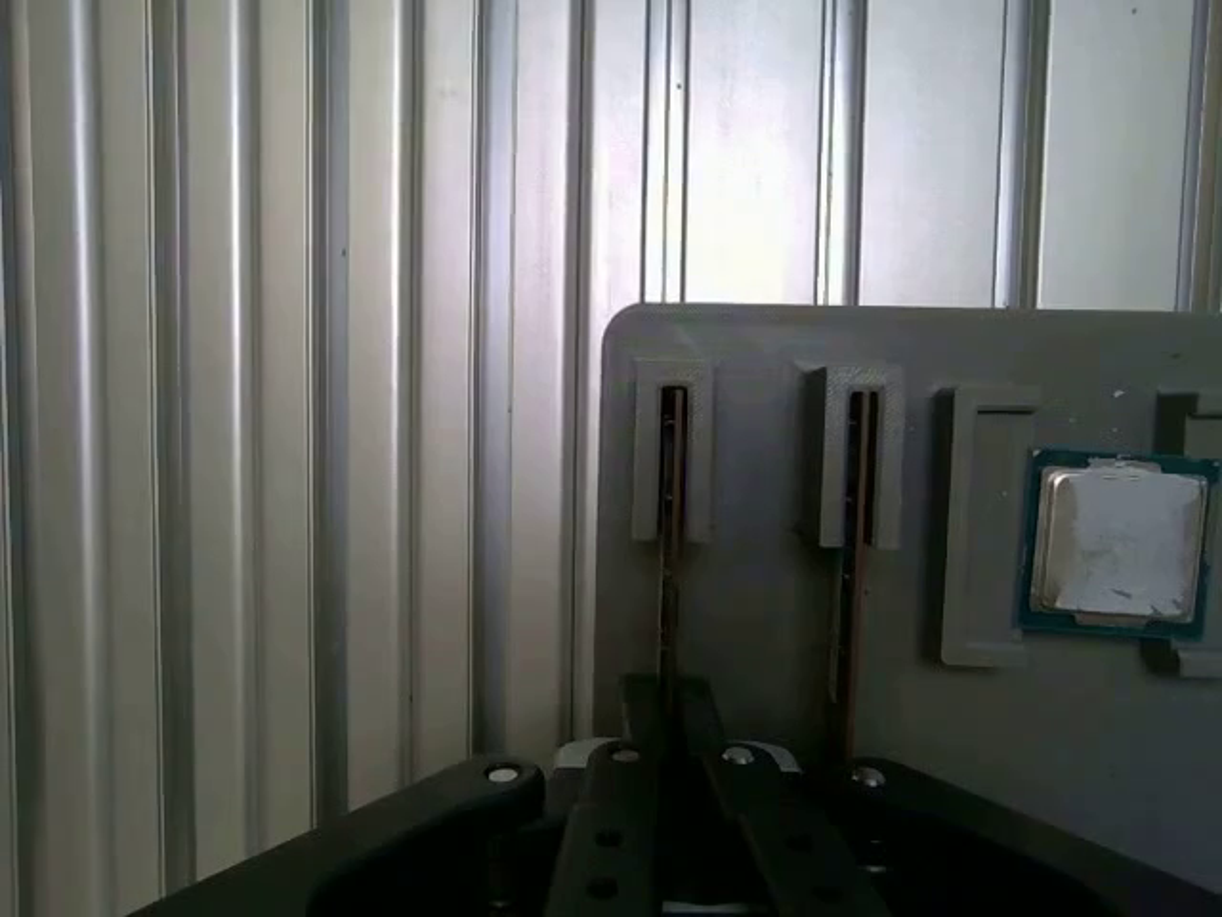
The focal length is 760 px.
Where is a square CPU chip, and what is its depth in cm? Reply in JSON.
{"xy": [1117, 524], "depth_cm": 14.8}
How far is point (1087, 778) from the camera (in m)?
0.163
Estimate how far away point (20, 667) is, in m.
0.189
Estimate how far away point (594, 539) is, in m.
0.176
